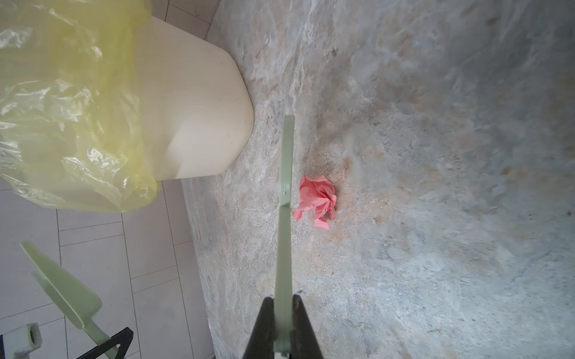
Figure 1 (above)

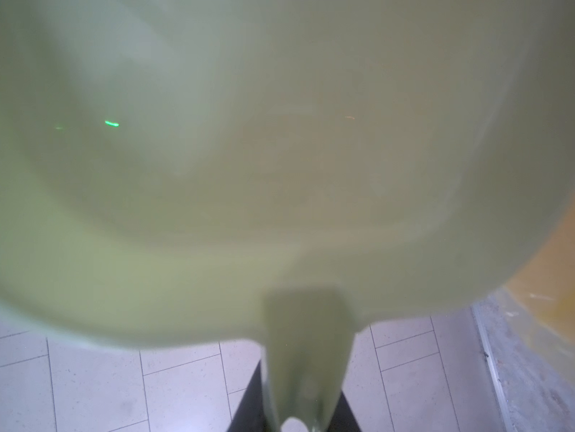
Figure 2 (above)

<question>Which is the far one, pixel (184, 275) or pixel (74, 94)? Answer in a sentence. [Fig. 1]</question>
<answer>My answer is pixel (184, 275).</answer>
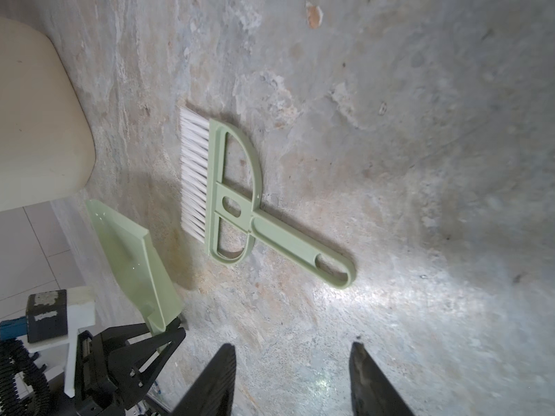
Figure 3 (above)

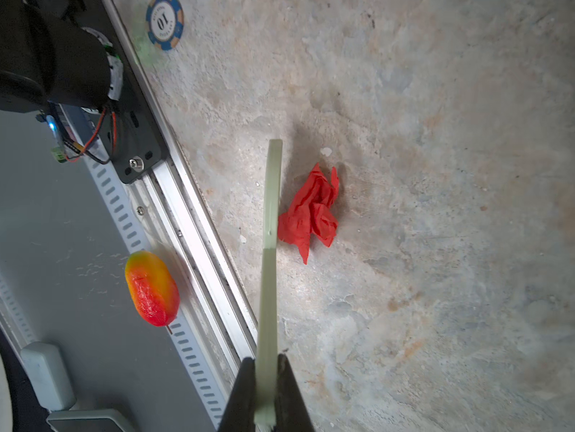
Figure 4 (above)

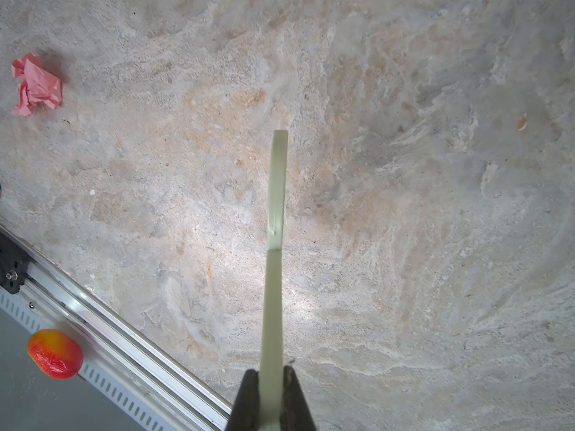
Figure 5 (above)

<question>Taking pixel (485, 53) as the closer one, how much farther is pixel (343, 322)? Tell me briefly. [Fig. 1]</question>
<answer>Estimated 10.5 cm.</answer>
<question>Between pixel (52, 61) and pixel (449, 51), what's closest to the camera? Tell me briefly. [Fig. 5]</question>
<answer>Looks like pixel (449, 51).</answer>
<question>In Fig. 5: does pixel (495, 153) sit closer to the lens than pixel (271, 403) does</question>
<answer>No</answer>
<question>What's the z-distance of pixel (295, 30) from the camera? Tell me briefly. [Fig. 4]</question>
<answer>19.8 cm.</answer>
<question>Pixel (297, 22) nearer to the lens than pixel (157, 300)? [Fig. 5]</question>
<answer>Yes</answer>
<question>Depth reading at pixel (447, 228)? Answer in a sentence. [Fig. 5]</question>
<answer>I'd say 25.6 cm.</answer>
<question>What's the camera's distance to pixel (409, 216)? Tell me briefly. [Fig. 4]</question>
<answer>Somewhere near 20.5 cm.</answer>
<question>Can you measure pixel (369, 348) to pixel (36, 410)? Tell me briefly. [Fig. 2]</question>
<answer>Close to 51.4 cm.</answer>
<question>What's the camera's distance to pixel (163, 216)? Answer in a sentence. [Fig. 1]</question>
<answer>Pixel (163, 216) sits about 67.1 cm away.</answer>
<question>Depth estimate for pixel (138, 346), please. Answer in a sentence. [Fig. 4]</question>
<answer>I'd say 31.1 cm.</answer>
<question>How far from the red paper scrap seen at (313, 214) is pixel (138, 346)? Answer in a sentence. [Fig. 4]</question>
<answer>My estimate is 30.9 cm.</answer>
